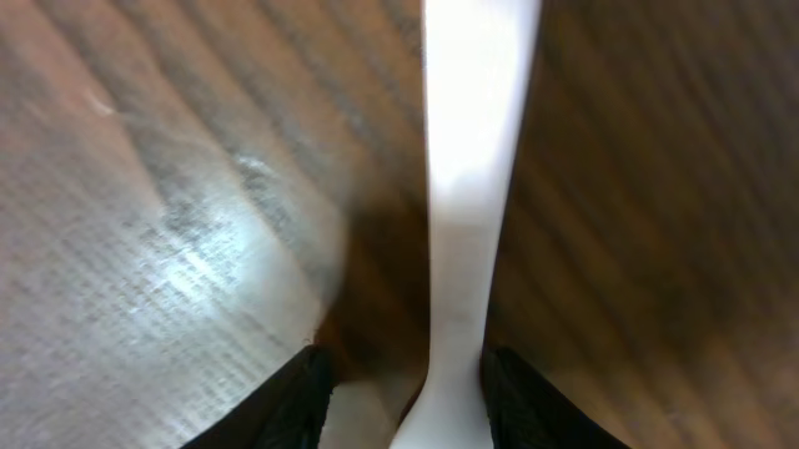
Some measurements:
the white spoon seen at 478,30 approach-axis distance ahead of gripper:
18 millimetres.
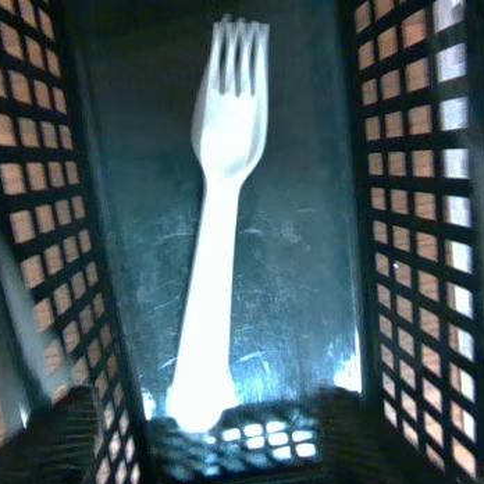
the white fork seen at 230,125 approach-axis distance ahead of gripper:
105 millimetres.
